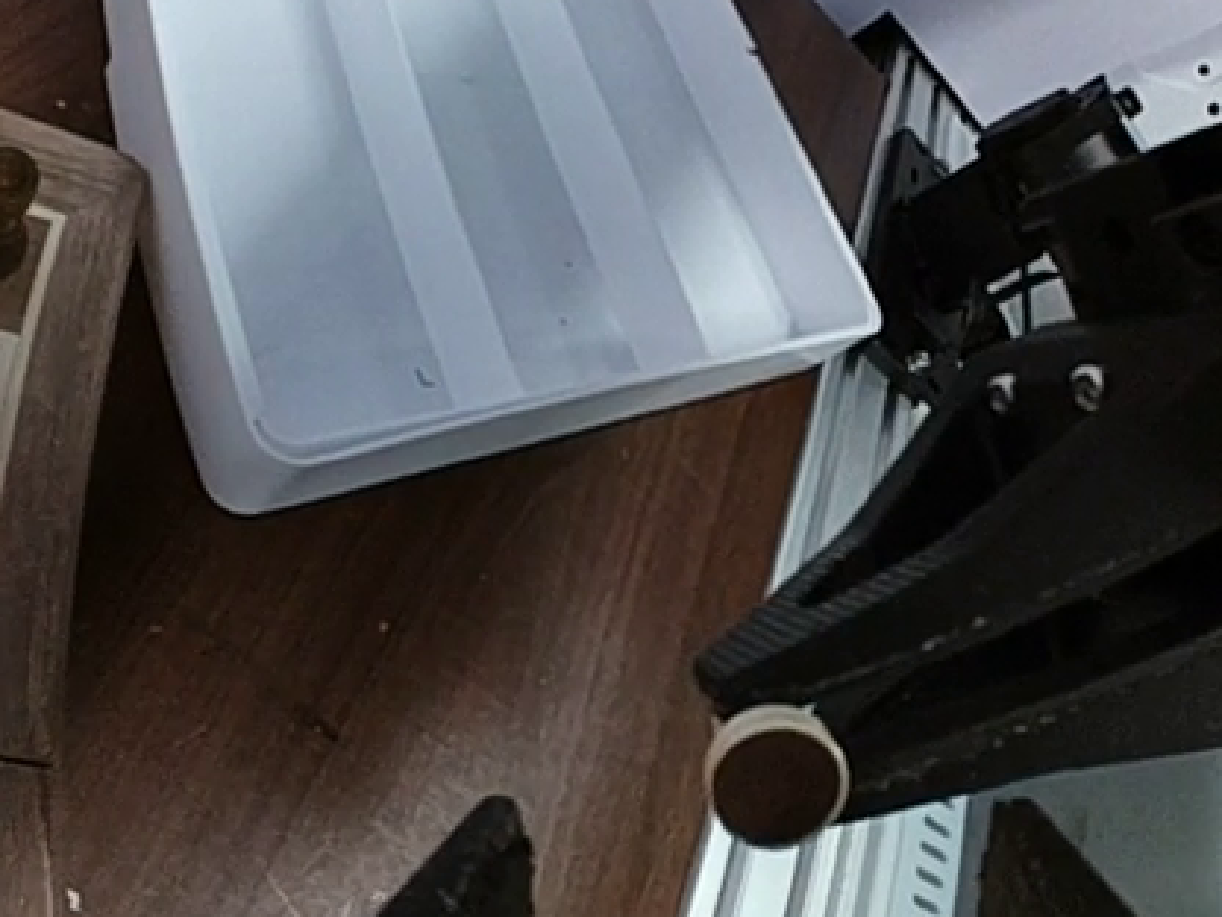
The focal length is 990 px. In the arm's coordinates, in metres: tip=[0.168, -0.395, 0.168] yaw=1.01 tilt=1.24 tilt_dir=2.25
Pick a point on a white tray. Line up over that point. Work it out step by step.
White tray: pixel (492, 198)
Where the gripper would land: (276, 887)
Gap right in the image ≈ 0.015 m
Gap up in the image ≈ 0.224 m
Image right, in the arm's axes = (cos(yaw), sin(yaw)) = (cos(1.01), sin(1.01)) = (0.532, 0.847)
Image up, in the arm's axes = (-sin(yaw), cos(yaw)) = (-0.847, 0.532)
Move = gap right × image right + gap up × image up = 0.015 × (0.532, 0.847) + 0.224 × (-0.847, 0.532) = (-0.182, 0.132) m
New position = tip + move = (0.168, -0.395) + (-0.182, 0.132) = (-0.014, -0.263) m
Length of the move = √((-0.182)² + 0.132²) = 0.225 m
Lined up already (within 0.02 m)? 0.225 ≥ 0.02, so no
